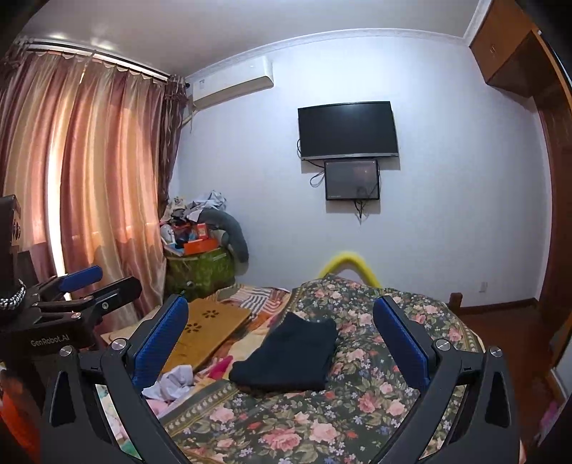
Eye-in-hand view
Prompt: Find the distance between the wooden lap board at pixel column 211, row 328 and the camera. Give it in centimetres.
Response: 80 cm

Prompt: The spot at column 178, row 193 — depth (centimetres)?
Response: 210 cm

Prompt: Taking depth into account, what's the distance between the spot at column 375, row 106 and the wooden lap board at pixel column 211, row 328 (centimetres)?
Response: 169 cm

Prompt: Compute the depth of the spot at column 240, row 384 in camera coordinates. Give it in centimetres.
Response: 46 cm

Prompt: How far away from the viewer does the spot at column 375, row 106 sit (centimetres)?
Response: 128 cm

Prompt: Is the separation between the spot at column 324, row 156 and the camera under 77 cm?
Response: Nope

